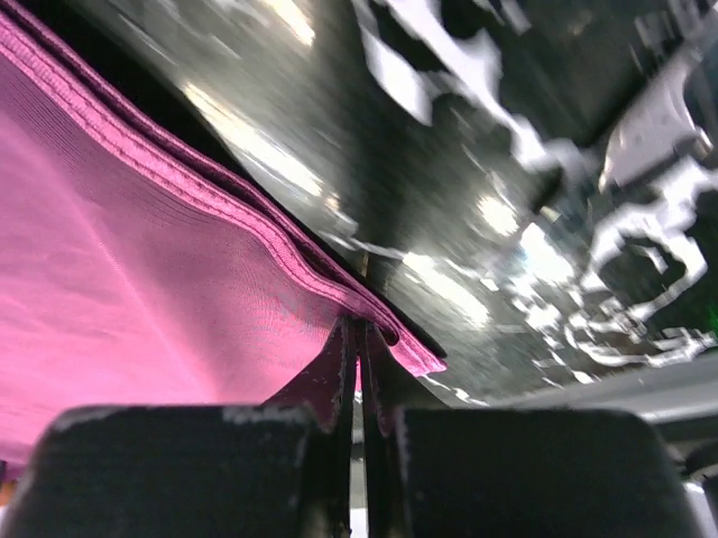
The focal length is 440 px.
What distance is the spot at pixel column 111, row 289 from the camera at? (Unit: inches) 5.7in
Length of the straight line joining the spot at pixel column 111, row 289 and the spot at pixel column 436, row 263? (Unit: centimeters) 10.6cm
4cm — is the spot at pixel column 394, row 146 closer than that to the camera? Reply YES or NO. NO
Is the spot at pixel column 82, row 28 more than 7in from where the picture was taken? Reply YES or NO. NO
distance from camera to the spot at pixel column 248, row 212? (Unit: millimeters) 107mm
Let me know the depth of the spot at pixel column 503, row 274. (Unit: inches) 4.8in
